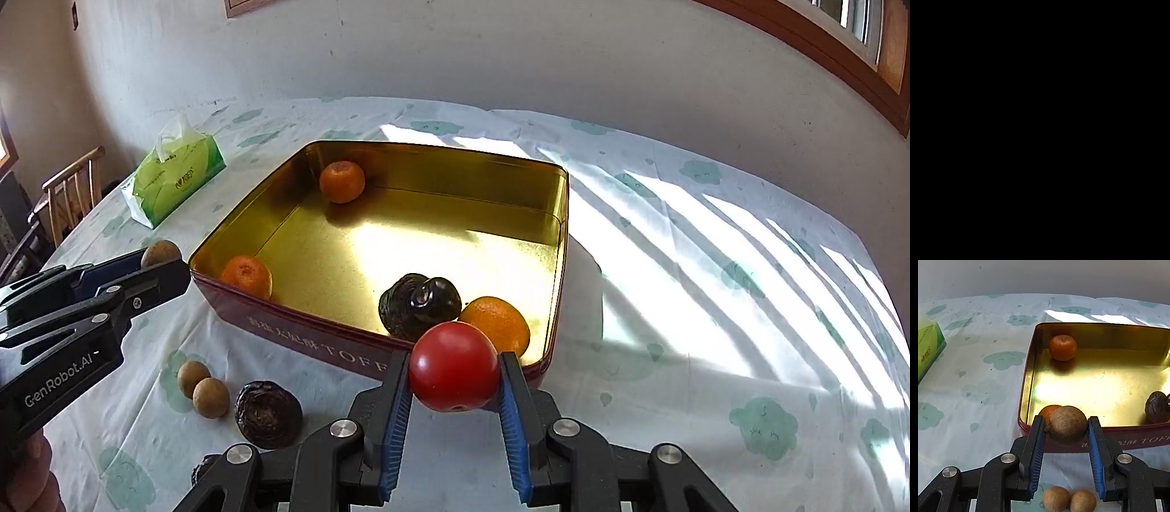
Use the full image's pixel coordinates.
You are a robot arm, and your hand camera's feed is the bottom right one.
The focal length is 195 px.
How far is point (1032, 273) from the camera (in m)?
0.571
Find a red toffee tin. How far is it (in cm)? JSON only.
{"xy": [1143, 439], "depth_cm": 17.6}
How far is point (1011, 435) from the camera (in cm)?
20.3
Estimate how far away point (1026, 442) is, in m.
0.090
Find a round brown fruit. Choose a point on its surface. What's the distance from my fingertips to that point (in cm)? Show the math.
Where the fingertips would meet: pixel (1065, 421), depth ≈ 13.1 cm
Round brown fruit: pixel (1067, 424), depth ≈ 11.0 cm
Ahead = object depth - fingertip depth = 11.0 - 13.1 = -2.1 cm
Right of the fingertips ≈ 0.1 cm
Down from the fingertips ≈ -0.4 cm
Total distance = sqrt(ahead^2 + right^2 + down^2) = sqrt((-2.1)^2 + 0.1^2 + (-0.4)^2) = 2.1 cm
